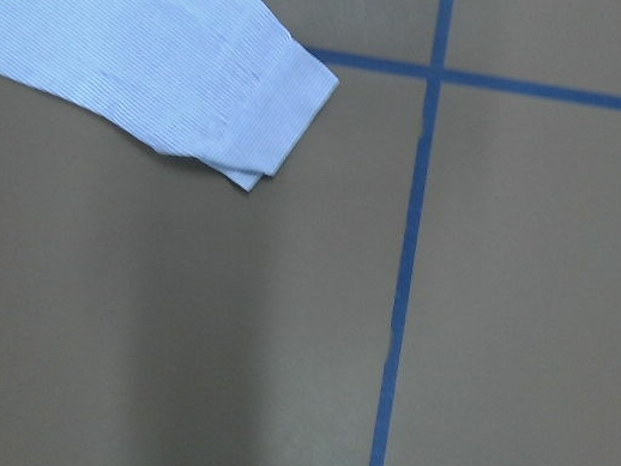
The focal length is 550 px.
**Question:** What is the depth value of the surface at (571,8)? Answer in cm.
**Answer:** Roughly 38.7 cm.

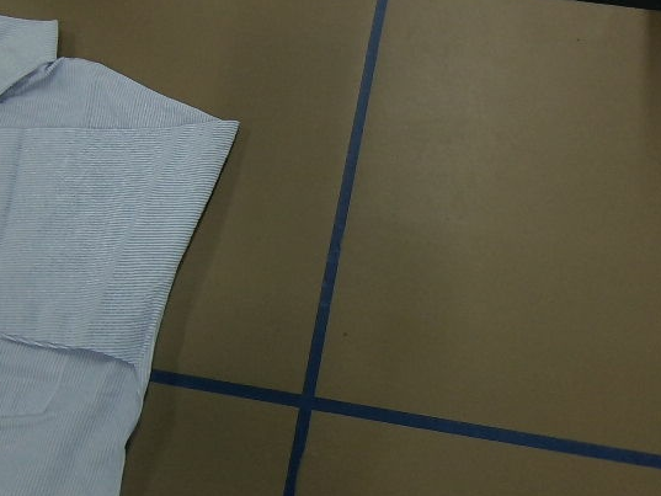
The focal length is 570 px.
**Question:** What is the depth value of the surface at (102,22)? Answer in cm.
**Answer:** Roughly 54.2 cm.

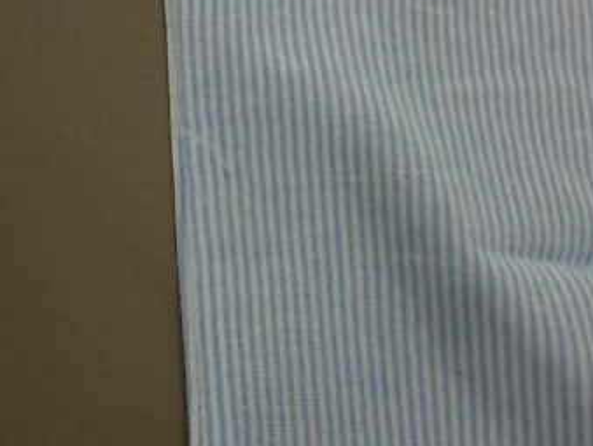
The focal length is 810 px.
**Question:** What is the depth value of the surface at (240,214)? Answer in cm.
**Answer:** Roughly 16.8 cm.

